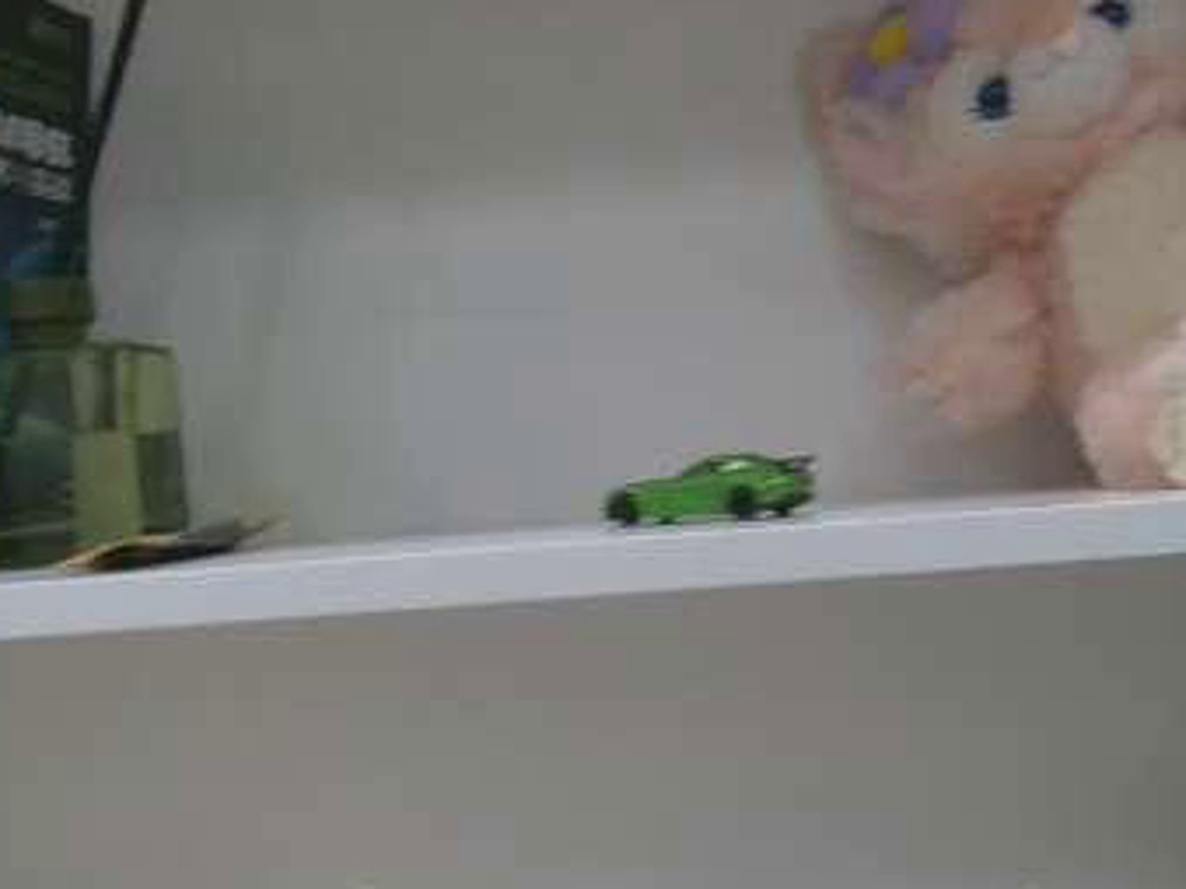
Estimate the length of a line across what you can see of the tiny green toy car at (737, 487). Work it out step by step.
Physical size ≈ 7.7 cm
Opposite edges: (609, 493), (812, 484)
Size in the image = √((812 - 609)² + (493 - 484)²) = 203 px
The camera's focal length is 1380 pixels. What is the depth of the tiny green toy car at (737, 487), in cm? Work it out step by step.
Depth = focal length × physical size / size in the image = 1380 × 7.7 / 203 = 52.3 cm
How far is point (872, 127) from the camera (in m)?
0.620
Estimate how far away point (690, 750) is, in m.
0.692
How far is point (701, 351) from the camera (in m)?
0.672
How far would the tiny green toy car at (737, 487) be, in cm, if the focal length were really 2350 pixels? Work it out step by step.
Depth = focal length × physical size / size in the image = 2350 × 7.7 / 203 = 89.1 cm
